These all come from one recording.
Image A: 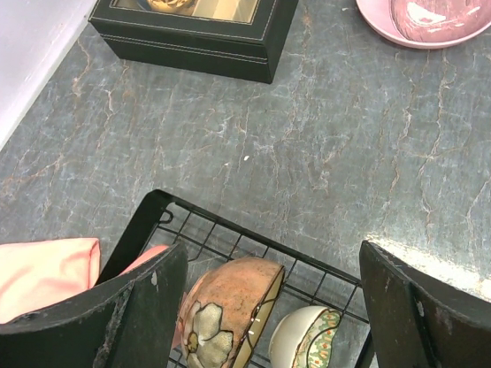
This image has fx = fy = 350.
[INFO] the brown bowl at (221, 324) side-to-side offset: 1.6 inches to the left
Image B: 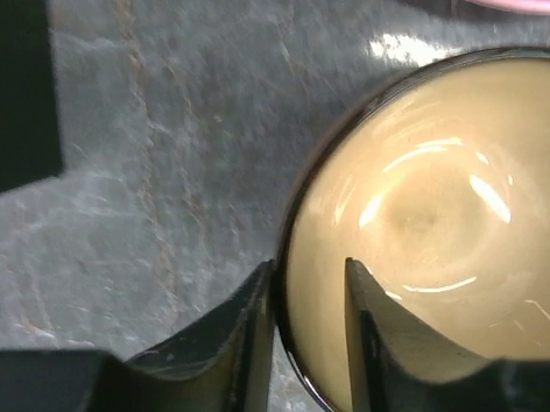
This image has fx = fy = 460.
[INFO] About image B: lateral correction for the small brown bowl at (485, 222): right
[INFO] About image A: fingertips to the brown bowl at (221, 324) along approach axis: 0.9 inches
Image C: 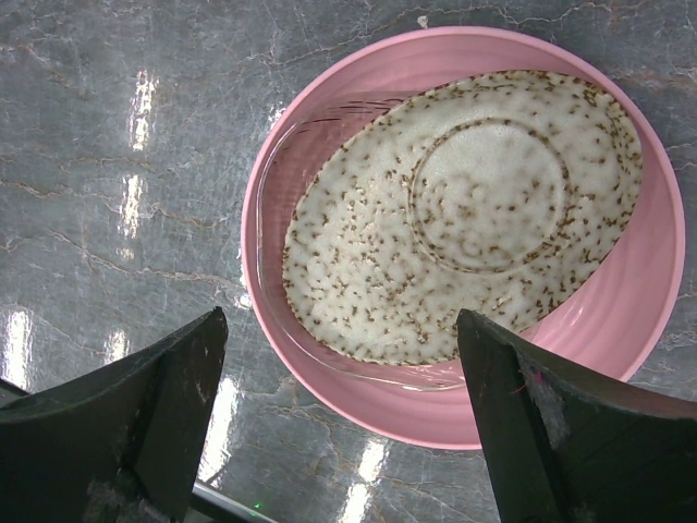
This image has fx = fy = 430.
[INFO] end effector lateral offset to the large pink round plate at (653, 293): 5.3 inches to the right
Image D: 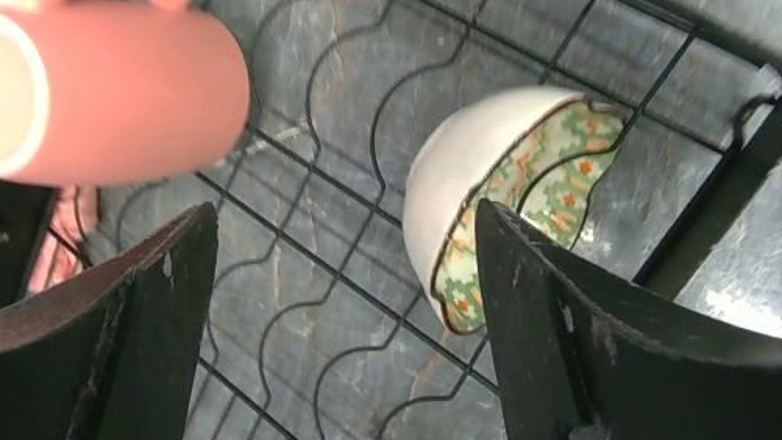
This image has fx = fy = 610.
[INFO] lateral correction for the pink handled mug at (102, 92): 3.4 inches to the left
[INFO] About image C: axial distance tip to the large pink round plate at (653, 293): 1.0 inches
